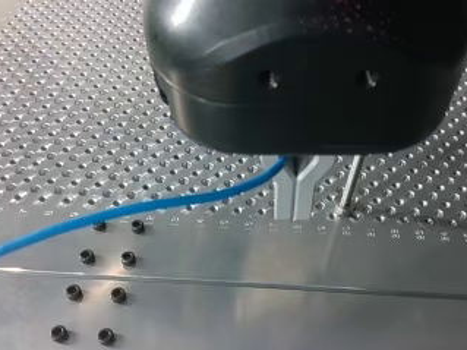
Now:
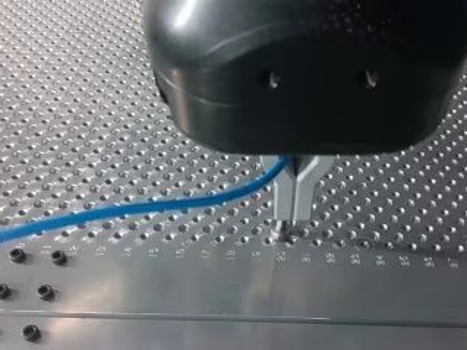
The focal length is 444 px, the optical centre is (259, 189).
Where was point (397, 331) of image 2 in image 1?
[464, 304]
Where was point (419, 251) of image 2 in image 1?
out of view
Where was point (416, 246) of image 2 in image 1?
out of view
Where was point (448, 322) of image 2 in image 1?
out of view
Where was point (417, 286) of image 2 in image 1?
out of view
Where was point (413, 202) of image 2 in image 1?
out of view
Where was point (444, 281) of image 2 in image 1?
out of view
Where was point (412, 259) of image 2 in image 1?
out of view
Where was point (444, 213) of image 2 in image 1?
out of view
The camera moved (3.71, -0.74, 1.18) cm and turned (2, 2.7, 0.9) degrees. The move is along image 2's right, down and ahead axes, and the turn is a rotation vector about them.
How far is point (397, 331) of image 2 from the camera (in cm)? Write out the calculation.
In image 1: (464, 304)
Lens distortion: small
With the camera's turn undone = (464, 304) rotated by (-2, -2.7, -0.9) degrees = (443, 315)
Parallax in x = 443 - 397 = 46 px
Pixels from centre = 443 - 259 = 184 px
Depth = (focal length * move right - pixels from centre * move ahead) / parallax = (444 * 3.71 - 184 * 1.18) / 46 = (1647.24 - 217.12) / 46 = 1430.12 / 46 = 31.1 cm
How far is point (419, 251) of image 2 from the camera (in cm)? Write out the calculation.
In image 1: out of view, so can't triangulate
Estimated depth: about 36.7 cm
